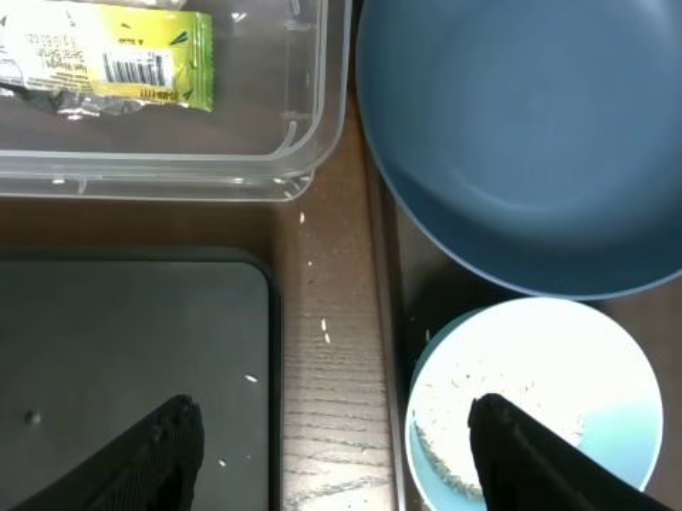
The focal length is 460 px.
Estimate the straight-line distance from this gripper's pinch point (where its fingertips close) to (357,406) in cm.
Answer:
16.7

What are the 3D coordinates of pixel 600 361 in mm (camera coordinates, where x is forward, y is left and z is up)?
(228, -128, -52)

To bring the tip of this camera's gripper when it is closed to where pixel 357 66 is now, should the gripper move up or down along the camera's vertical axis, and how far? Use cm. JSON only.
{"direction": "up", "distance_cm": 11.5}

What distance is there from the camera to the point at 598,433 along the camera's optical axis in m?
0.241

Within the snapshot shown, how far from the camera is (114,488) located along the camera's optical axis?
6.0 centimetres

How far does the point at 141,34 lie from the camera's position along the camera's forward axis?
20.0 centimetres

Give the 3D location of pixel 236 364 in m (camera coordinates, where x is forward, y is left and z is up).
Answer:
(0.246, 0.056, -0.058)

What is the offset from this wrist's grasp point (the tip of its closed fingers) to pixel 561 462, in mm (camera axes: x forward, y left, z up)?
(-29, -34, 4)

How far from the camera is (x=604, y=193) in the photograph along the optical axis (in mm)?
249

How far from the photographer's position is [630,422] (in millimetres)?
224

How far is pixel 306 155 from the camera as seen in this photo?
9.64 inches

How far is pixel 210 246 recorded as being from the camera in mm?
244

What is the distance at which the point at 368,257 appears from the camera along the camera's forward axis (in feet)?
0.823

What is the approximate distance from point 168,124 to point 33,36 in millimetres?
67

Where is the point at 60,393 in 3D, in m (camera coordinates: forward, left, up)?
(0.240, 0.149, -0.073)

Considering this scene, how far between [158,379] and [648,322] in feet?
0.897

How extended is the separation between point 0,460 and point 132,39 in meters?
0.226

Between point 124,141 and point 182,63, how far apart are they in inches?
2.29

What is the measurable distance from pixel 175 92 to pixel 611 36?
0.754 ft

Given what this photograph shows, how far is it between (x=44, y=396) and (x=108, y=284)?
0.069 m

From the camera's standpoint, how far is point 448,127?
0.247 m

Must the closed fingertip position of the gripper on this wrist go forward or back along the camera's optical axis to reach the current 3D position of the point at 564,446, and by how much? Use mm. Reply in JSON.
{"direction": "back", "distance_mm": 24}
